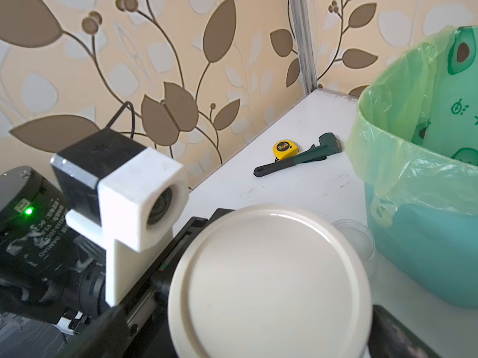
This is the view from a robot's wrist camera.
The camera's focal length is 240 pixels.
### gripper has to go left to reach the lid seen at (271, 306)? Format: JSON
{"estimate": false}

